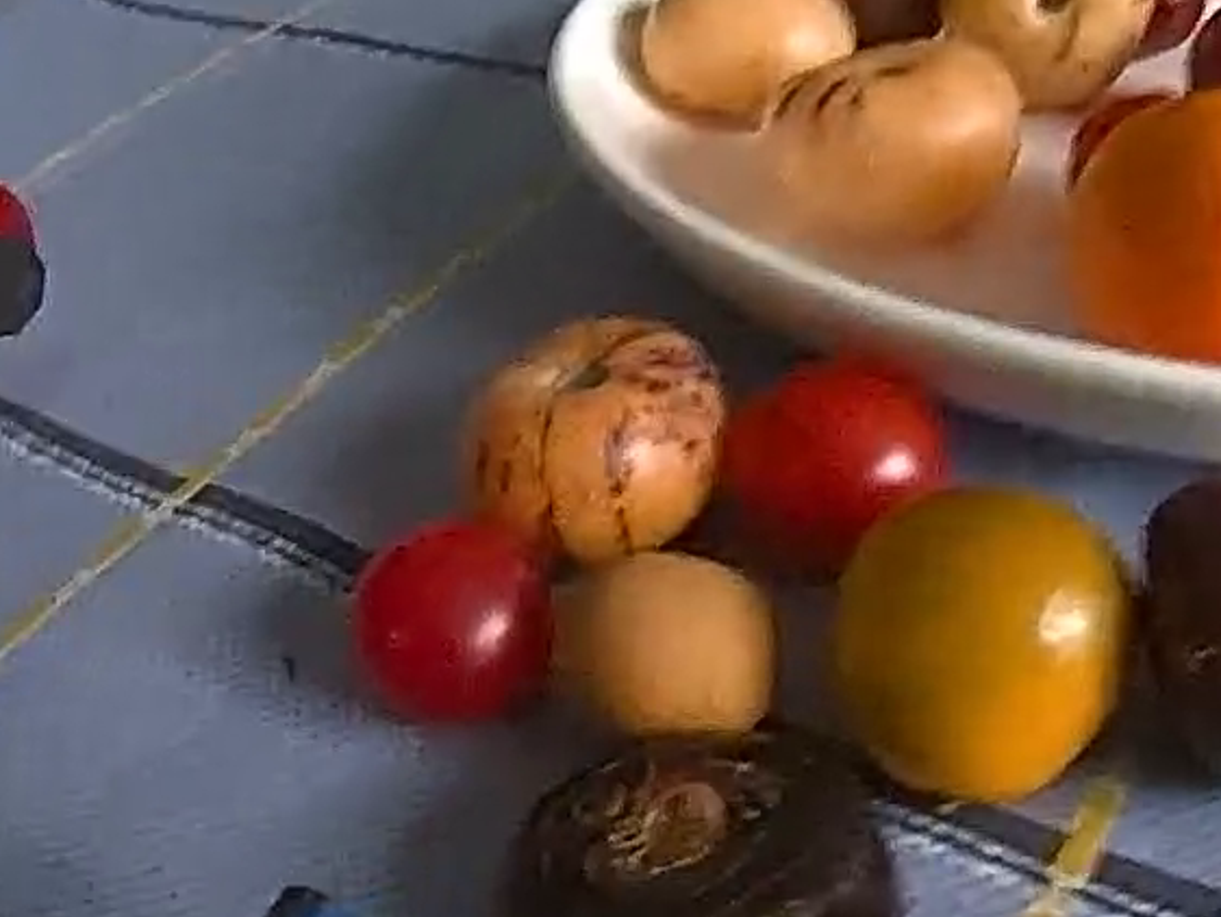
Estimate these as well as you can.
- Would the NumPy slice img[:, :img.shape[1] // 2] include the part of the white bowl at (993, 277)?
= no
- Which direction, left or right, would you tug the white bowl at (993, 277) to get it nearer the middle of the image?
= left
